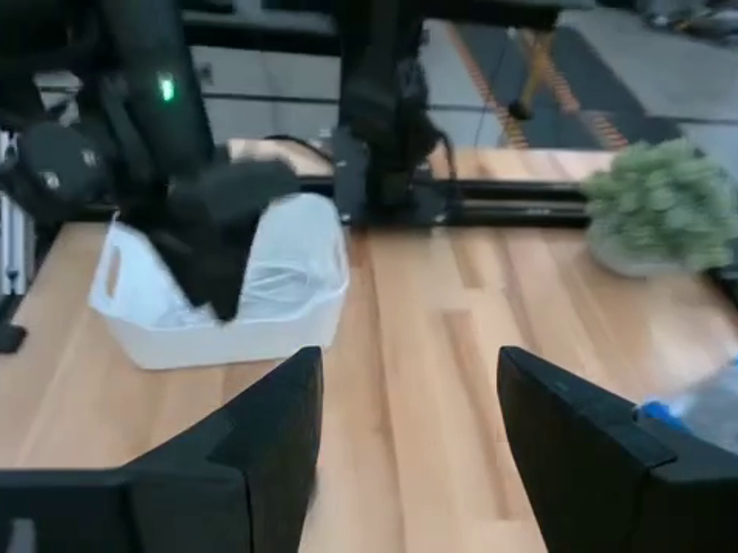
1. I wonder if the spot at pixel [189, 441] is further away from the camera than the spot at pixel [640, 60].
no
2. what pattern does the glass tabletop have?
it's not glass, it's wood with a striped grain
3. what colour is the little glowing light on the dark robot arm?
bright green
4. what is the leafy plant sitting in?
a pale round pot
